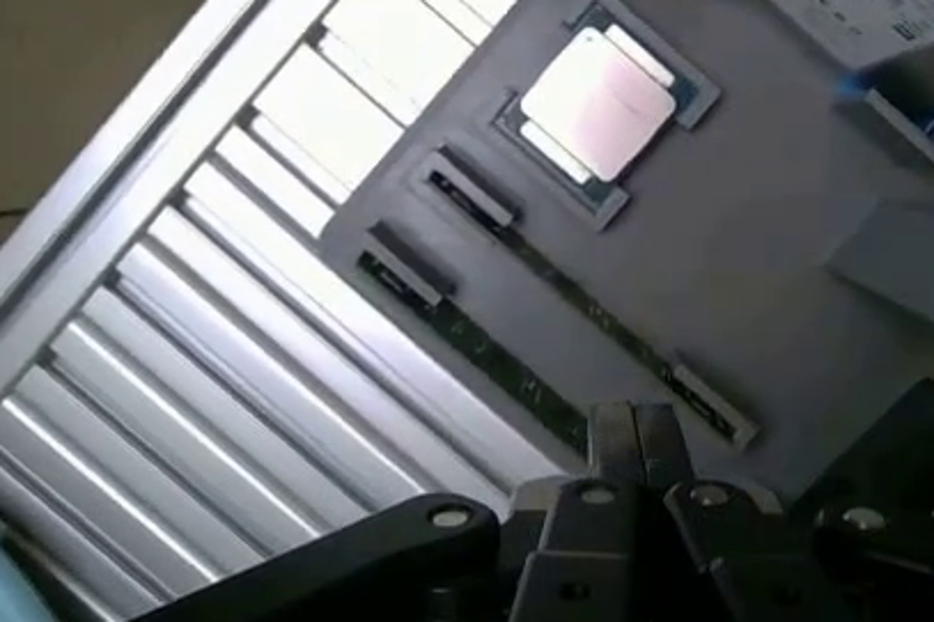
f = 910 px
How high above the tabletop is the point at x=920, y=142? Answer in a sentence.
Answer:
Its height is 1.8 inches.
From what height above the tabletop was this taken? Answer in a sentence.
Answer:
The camera is at 13.0 inches.
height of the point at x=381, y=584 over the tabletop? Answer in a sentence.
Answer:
It's 9.3 inches up.
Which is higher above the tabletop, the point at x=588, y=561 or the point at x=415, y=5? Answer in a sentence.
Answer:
The point at x=588, y=561 is higher.
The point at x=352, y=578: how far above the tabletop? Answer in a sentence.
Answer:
It's 9.4 inches up.
